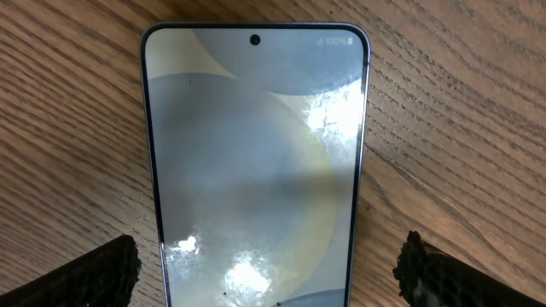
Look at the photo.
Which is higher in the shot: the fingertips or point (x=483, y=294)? the fingertips
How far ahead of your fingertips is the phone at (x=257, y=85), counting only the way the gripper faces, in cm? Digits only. 2
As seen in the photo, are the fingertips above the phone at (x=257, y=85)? no
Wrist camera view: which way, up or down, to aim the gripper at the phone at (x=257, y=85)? up
